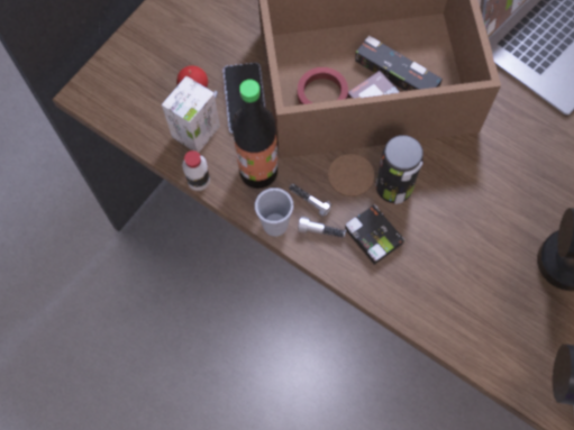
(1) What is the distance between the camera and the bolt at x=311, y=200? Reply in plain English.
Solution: The camera sees the bolt at x=311, y=200 at a depth of 1.45 meters.
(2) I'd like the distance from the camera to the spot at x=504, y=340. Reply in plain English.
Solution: The spot at x=504, y=340 appears at a camera distance of 1.37 meters.
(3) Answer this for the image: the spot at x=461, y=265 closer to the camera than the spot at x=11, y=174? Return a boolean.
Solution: True
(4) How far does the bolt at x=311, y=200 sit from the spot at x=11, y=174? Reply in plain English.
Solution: The bolt at x=311, y=200 lies at a distance from the spot at x=11, y=174 of about 1.30 meters.
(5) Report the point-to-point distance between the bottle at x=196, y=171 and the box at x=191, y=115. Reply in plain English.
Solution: The distance separating the bottle at x=196, y=171 and the box at x=191, y=115 is roughly 0.10 meters.
